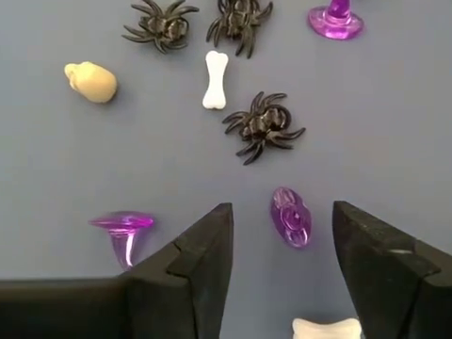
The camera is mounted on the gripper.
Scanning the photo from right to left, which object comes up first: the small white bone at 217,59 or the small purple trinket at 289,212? the small purple trinket
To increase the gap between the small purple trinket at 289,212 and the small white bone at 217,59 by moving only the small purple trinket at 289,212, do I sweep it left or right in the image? right
